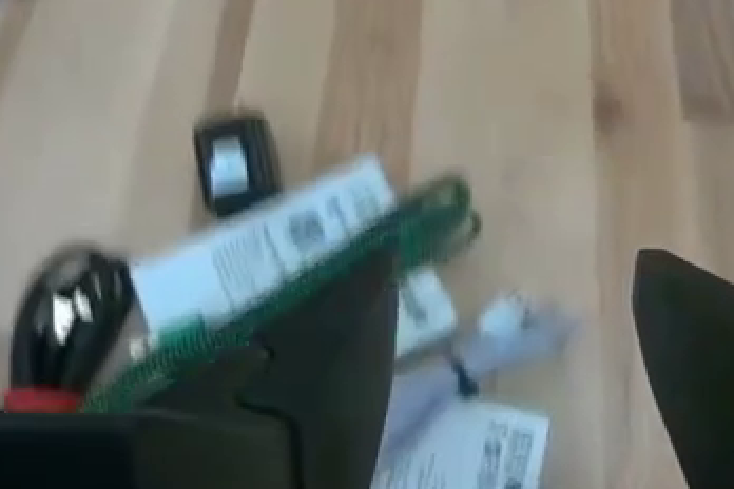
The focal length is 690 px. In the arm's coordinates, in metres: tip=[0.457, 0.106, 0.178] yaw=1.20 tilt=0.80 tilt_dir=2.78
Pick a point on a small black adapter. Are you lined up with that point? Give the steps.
Small black adapter: pixel (235, 161)
Going straight down, the gripper lands at: (485, 392)
Offset right in the image ≈ -0.105 m
Offset up in the image ≈ 0.091 m
Image right, in the arm's axes = (cos(yaw), sin(yaw)) = (cos(1.20), sin(1.20)) = (0.362, 0.932)
Image up, in the arm's axes = (-sin(yaw), cos(yaw)) = (-0.932, 0.362)
Move = offset right · image right + offset up · image up = -0.105 · (0.362, 0.932) + 0.091 · (-0.932, 0.362) = (-0.123, -0.065) m
Target = tip + move = (0.457, 0.106) + (-0.123, -0.065) = (0.334, 0.041) m
Distance to move = √((-0.123)² + (-0.065)²) = 0.139 m
Lined up (within 0.02 m)? 0.139 ≥ 0.02, so no
